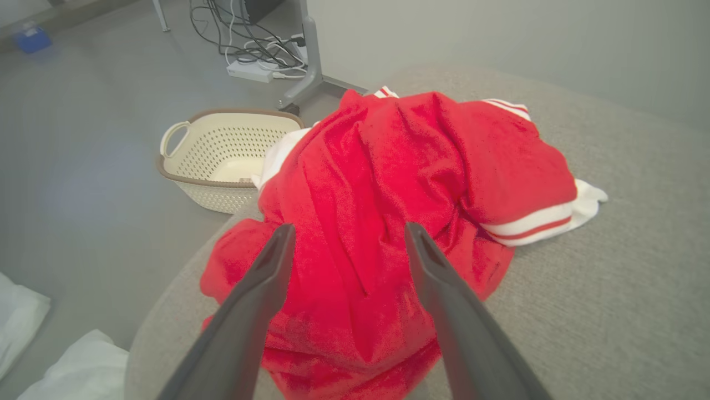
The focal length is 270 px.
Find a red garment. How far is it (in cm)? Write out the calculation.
Location: (427, 160)
Endpoints: (268, 369), (492, 104)
Size in pixels = sqrt((492 - 268)^2 + (369 - 104)^2) = 347 px
Real size ≈ 22.3 cm
Depth = focal length * real size / size in pixels = 270 * 22.3 / 347 = 17.4 cm
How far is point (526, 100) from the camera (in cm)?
28.8
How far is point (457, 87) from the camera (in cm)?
31.0
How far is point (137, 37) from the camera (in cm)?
125.5
